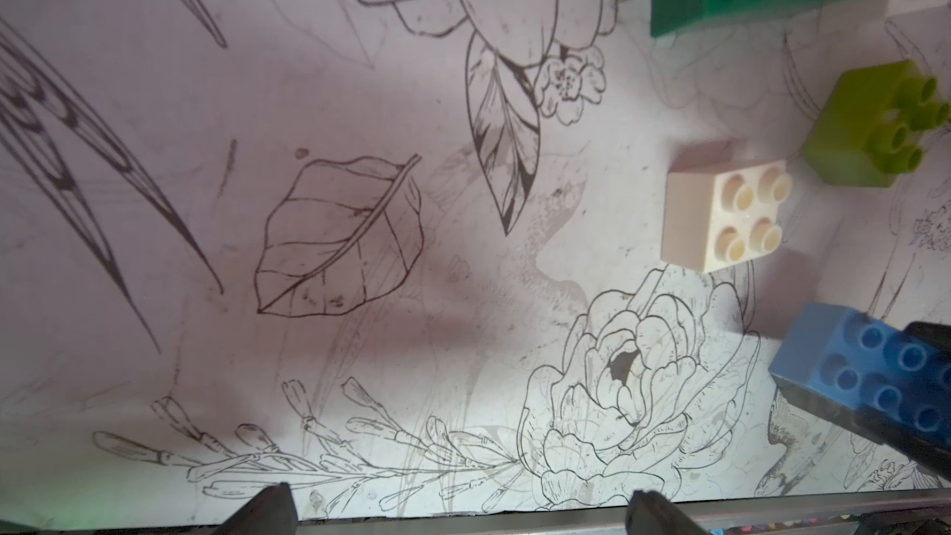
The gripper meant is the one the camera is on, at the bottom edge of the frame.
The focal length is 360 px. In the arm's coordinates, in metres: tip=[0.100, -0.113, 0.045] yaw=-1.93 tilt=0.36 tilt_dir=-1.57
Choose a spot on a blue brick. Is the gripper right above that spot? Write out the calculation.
Blue brick: pixel (846, 359)
Where the gripper would land: (428, 416)
Offset right in the picture ~ 0.152 m
Offset up in the picture ~ 0.016 m
Picture right, in the arm's axes = (cos(yaw), sin(yaw)) = (cos(-1.93), sin(-1.93)) = (-0.352, -0.936)
Picture up, in the arm's axes = (-sin(yaw), cos(yaw)) = (0.936, -0.352)
Move = offset right * picture right + offset up * picture up = 0.152 * (-0.352, -0.936) + 0.016 * (0.936, -0.352) = (-0.039, -0.148) m
Goal = tip + move = (0.100, -0.113) + (-0.039, -0.148) = (0.061, -0.261) m
Length of the move = sqrt((-0.039)**2 + (-0.148)**2) = 0.153 m
Lined up (within 0.02 m)? 0.153 >= 0.02, so no
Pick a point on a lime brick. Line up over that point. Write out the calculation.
Lime brick: pixel (885, 105)
Where the gripper would land: (428, 416)
Offset right in the picture ~ 0.169 m
Offset up in the picture ~ 0.100 m
Picture right, in the arm's axes = (cos(yaw), sin(yaw)) = (cos(-1.93), sin(-1.93)) = (-0.352, -0.936)
Picture up, in the arm's axes = (-sin(yaw), cos(yaw)) = (0.936, -0.352)
Move = offset right * picture right + offset up * picture up = 0.169 * (-0.352, -0.936) + 0.100 * (0.936, -0.352) = (0.034, -0.193) m
Goal = tip + move = (0.100, -0.113) + (0.034, -0.193) = (0.134, -0.306) m
Length of the move = sqrt(0.034**2 + (-0.193)**2) = 0.196 m
Lined up before moving (within 0.02 m)? 0.196 >= 0.02, so no
